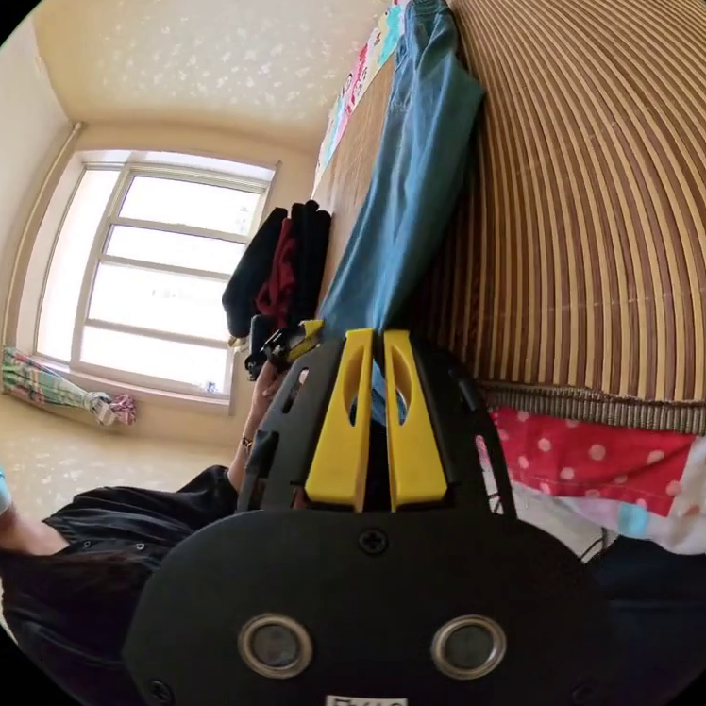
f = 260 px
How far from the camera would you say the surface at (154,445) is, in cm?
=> 156.6 centimeters.
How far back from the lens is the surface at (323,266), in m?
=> 0.703 meters.
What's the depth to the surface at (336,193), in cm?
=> 70.5 centimeters.
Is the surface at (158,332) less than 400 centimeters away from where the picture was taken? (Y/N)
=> Y.
